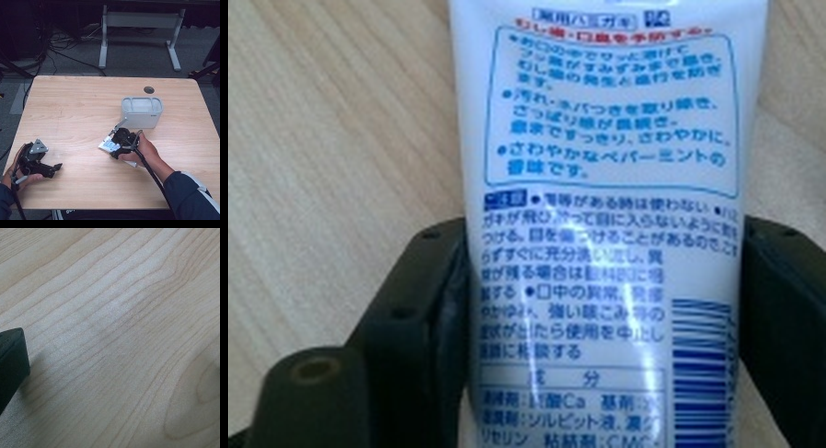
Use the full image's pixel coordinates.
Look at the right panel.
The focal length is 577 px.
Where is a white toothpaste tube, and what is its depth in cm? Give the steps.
Pixel: (607, 128)
Edge pixels: (470, 242), (742, 242)
Span in pixels = 742 − 470 = 272 px
Real span ≈ 3.9 cm
Distance from the camera = focal length × real span / span in pixels = 577 × 3.9 / 272 = 8.3 cm
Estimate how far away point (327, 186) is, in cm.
11.2
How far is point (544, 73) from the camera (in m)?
0.084
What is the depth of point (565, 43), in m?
0.086
